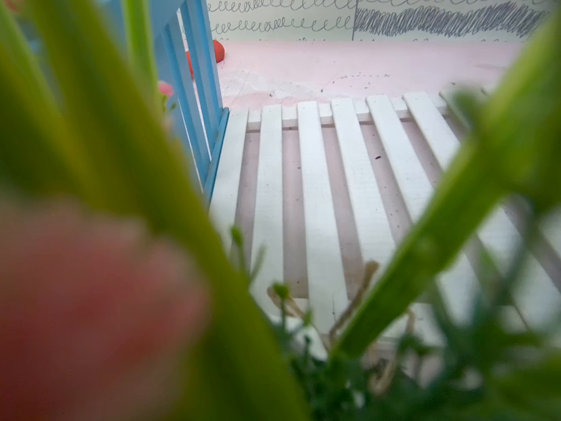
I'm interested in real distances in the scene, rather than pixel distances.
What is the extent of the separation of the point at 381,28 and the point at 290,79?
0.173 meters

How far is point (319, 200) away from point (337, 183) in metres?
0.024

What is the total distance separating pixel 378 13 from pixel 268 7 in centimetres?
16.5

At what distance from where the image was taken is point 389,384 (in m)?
0.094

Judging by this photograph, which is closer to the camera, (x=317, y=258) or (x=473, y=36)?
(x=317, y=258)

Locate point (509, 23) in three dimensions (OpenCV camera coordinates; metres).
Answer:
(0.270, -0.211, 0.410)

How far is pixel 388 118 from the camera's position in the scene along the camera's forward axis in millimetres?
266

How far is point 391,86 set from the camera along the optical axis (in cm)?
34.0

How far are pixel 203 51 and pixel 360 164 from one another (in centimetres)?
14.5

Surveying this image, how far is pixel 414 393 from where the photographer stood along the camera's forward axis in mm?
84

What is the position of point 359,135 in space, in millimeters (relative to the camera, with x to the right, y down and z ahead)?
(61, -57, 253)

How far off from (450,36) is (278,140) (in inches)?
12.72

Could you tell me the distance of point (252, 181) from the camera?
221 millimetres

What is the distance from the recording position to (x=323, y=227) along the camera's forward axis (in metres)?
0.190

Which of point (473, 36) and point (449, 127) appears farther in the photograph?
point (473, 36)

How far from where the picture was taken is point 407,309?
3.40 inches

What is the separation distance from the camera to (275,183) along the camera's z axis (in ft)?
0.712

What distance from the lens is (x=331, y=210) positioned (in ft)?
0.650

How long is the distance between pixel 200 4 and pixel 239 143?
0.326ft

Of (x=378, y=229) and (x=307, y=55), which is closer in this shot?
(x=378, y=229)

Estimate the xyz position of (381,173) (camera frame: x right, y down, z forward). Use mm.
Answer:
(69, -24, 225)

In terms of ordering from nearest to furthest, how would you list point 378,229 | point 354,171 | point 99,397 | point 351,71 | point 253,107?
1. point 99,397
2. point 378,229
3. point 354,171
4. point 253,107
5. point 351,71

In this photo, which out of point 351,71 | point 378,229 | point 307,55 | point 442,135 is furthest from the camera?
point 307,55
